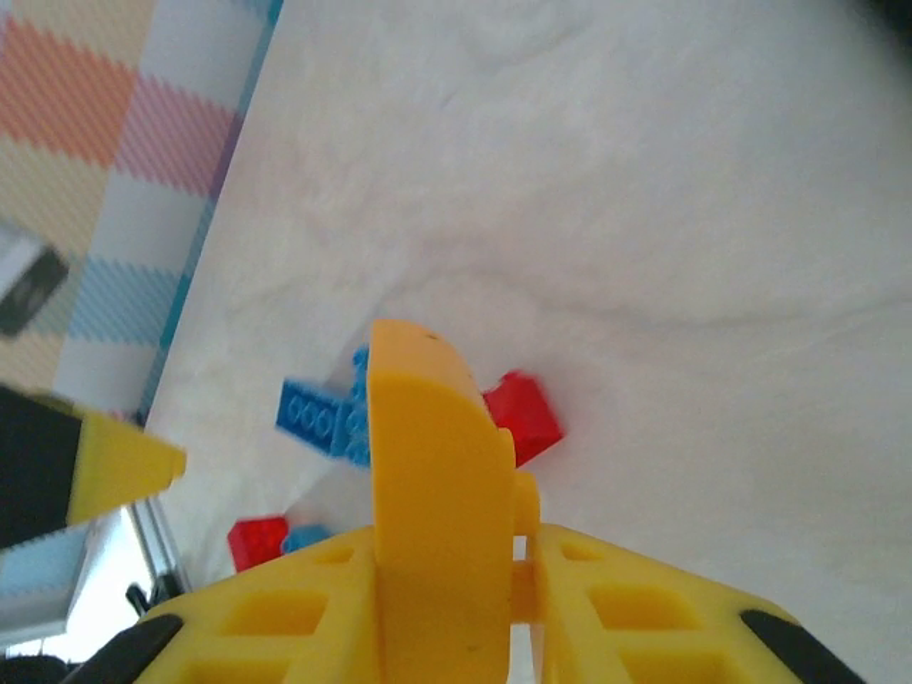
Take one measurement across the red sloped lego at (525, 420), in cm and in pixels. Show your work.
Actual size: about 3.4 cm
Edge pixels: (503, 376), (542, 451)
Size in pixels = sqrt((542 - 503)^2 + (451 - 376)^2) = 85 px
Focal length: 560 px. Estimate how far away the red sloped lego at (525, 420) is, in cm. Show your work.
Depth = focal length * actual size / size in pixels = 560 * 3.4 / 85 = 22.4 cm
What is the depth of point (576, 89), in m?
0.243
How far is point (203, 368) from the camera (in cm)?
48.7
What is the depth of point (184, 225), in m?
0.563
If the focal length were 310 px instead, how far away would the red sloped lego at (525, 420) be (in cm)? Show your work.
Depth = focal length * actual size / size in pixels = 310 * 3.4 / 85 = 12.4 cm
